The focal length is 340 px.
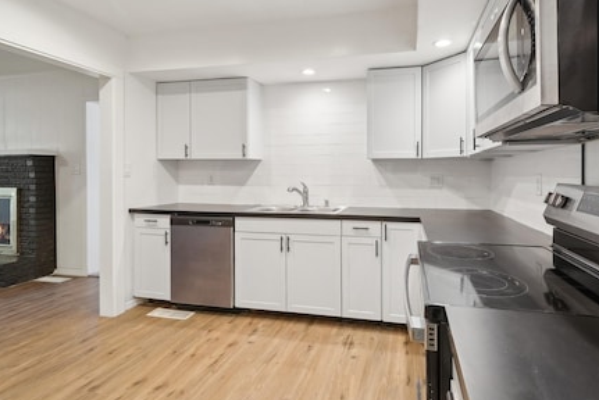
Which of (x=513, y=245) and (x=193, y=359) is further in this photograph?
(x=193, y=359)

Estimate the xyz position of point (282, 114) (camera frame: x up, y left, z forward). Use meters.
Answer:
(0.86, 0.14, 3.36)

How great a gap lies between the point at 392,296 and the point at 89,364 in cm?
206

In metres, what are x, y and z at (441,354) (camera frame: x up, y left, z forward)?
(-0.42, -0.39, 0.90)

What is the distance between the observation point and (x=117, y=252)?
3.16m

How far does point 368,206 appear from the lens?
3123 mm

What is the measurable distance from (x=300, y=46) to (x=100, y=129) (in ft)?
5.93

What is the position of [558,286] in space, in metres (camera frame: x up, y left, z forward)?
(-0.26, -0.78, 0.93)

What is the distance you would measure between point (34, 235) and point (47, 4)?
281cm

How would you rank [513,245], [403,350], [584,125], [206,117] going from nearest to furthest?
1. [584,125]
2. [513,245]
3. [403,350]
4. [206,117]

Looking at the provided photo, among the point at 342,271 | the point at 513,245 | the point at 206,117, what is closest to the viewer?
the point at 513,245

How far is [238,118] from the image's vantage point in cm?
317

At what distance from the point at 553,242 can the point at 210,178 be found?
3121 mm

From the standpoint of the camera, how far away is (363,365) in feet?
6.99

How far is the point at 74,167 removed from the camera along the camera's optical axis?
172 inches

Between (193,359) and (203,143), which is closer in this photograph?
(193,359)

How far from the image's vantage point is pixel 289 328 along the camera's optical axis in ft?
8.92

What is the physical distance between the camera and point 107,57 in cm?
297

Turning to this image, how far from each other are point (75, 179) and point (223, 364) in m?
3.26

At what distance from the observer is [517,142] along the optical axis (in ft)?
4.20

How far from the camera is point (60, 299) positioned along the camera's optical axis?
3.67 meters

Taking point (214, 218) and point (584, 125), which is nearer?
point (584, 125)

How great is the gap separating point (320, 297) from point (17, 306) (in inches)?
112
